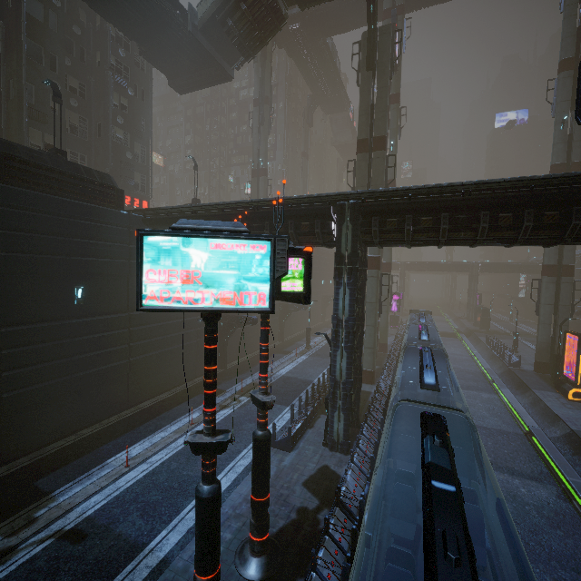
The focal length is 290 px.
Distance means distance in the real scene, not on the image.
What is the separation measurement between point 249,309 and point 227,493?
378 inches

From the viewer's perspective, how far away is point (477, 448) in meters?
16.7

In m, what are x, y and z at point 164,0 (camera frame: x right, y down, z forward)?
(-8.45, -19.49, 19.52)

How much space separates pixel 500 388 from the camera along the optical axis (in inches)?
949

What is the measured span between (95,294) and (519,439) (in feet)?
86.3

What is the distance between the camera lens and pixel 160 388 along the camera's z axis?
2022 centimetres

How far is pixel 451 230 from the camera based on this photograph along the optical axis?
11.7m

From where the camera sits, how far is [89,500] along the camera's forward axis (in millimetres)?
10805

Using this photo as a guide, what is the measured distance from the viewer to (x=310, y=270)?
767 centimetres

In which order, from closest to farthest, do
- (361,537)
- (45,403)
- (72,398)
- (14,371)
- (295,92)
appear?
(361,537) → (14,371) → (45,403) → (72,398) → (295,92)

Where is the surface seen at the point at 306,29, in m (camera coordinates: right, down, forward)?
(2.12, -34.81, 38.75)

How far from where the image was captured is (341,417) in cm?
1396

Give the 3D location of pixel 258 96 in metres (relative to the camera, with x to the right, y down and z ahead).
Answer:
(-4.17, -25.08, 37.59)

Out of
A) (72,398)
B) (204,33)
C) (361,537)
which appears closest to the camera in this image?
(361,537)

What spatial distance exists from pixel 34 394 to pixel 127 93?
27.2 metres

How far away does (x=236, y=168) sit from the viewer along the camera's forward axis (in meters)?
62.0

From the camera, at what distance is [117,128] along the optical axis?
2652 centimetres

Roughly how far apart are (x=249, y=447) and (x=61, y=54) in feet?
101

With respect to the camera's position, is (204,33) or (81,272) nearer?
(81,272)

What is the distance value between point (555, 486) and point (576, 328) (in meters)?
46.2

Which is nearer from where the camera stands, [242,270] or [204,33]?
[242,270]

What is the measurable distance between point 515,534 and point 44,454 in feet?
57.8

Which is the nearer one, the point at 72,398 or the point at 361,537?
the point at 361,537
